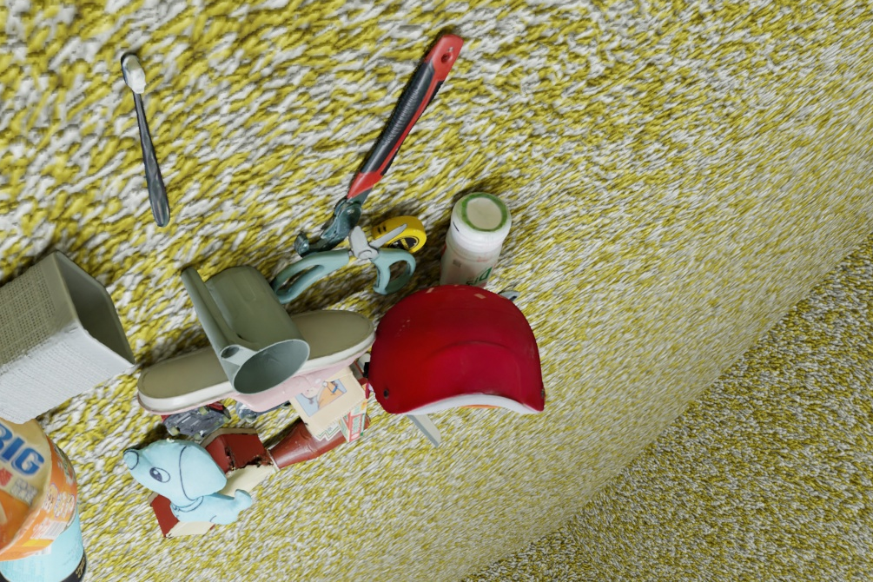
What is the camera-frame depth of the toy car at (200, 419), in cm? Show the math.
Edge pixels: (166, 431), (230, 414)
Physical size across the line of sight ≈ 7.7 cm
Size in the image = √((230 - 166)² + (431 - 414)²) = 66 px
Focal length ≈ 800 px
Distance = focal length × physical size / size in the image = 800 × 7.7 / 66 = 93.3 cm
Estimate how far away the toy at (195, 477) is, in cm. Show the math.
Edge pixels: (150, 444), (229, 523)
Physical size across the line of sight ≈ 13.8 cm
Size in the image = √((229 - 150)² + (523 - 444)²) = 112 px
Distance = focal length × physical size / size in the image = 800 × 13.8 / 112 = 98.6 cm
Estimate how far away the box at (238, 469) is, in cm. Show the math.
Edge pixels: (160, 527), (259, 438)
Physical size across the line of sight ≈ 18.0 cm
Size in the image = √((259 - 160)² + (527 - 438)²) = 133 px
Distance = focal length × physical size / size in the image = 800 × 18.0 / 133 = 108.3 cm
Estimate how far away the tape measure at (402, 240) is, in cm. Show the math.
Edge pixels: (370, 228), (426, 241)
Physical size across the line of sight ≈ 6.2 cm
Size in the image = √((426 - 370)² + (241 - 228)²) = 57 px
Distance = focal length × physical size / size in the image = 800 × 6.2 / 57 = 87.0 cm
